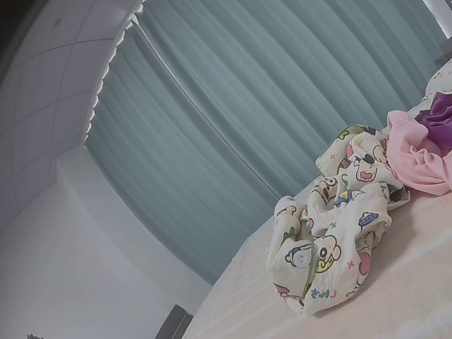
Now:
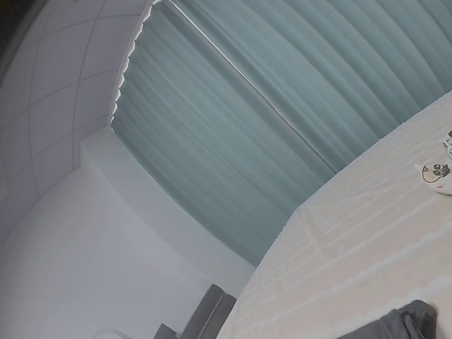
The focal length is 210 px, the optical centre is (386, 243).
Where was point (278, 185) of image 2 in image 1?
[232, 211]
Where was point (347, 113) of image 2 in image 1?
[292, 147]
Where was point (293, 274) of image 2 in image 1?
[214, 312]
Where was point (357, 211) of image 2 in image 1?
[256, 265]
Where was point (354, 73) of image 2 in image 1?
[298, 109]
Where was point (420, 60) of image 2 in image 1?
[359, 95]
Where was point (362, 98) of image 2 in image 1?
[306, 133]
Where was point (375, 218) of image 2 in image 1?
[256, 278]
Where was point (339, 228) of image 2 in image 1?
[244, 278]
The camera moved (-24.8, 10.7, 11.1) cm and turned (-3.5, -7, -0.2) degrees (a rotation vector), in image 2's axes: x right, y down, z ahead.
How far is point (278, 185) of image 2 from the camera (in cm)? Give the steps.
In image 1: (232, 211)
Lens distortion: too large to triangulate
Depth ≈ 163.6 cm
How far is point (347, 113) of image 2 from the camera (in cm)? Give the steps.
In image 1: (292, 147)
Lens distortion: too large to triangulate
Depth ≈ 130.4 cm
